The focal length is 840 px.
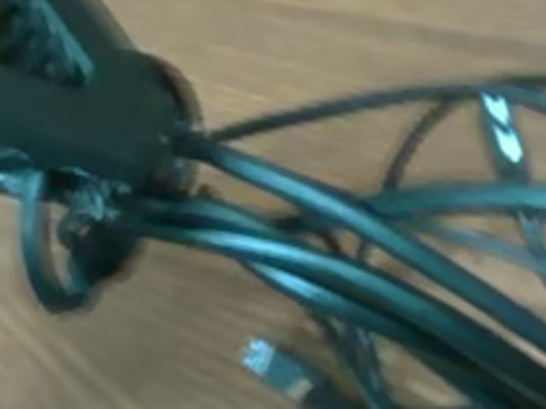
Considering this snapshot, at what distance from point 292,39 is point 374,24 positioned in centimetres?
4.5

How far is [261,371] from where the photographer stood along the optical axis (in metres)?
0.327

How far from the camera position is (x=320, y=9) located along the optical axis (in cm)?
43.3

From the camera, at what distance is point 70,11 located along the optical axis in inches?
4.92

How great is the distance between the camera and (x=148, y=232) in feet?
0.410

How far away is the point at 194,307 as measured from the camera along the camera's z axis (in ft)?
1.187

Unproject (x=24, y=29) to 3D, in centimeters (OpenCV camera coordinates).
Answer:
(-3.8, -2.7, 12.3)

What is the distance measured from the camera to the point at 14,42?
12.2 cm

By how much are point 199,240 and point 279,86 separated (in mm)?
299

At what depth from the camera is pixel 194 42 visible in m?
0.472

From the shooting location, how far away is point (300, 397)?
1.024 ft

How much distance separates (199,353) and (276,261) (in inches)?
9.11

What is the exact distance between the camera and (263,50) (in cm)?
43.8

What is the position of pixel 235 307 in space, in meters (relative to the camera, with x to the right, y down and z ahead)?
(-0.017, 0.043, 0.350)

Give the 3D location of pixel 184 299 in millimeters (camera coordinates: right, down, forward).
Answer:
(-40, 42, 367)
